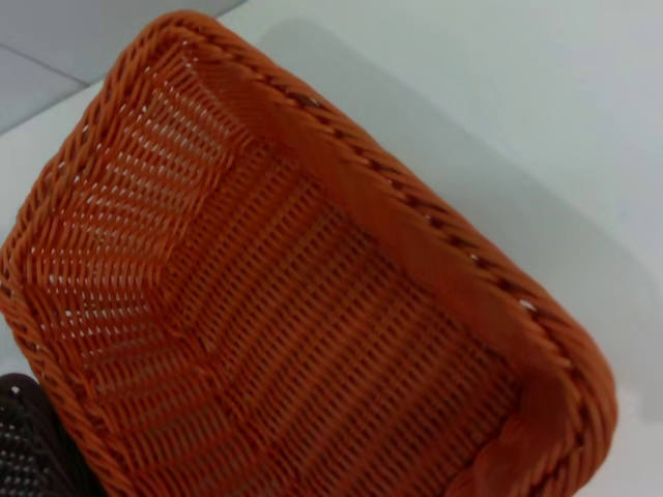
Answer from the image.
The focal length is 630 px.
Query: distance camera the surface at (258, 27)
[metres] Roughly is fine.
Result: About 0.42 metres from the camera.
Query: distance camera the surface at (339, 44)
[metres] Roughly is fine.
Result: About 0.39 metres from the camera.
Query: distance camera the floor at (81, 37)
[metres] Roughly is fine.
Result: About 0.41 metres from the camera.
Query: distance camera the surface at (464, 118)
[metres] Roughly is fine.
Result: About 0.35 metres from the camera.
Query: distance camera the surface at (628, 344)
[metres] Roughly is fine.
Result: About 0.30 metres from the camera.
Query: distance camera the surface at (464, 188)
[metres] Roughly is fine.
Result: About 0.34 metres from the camera.
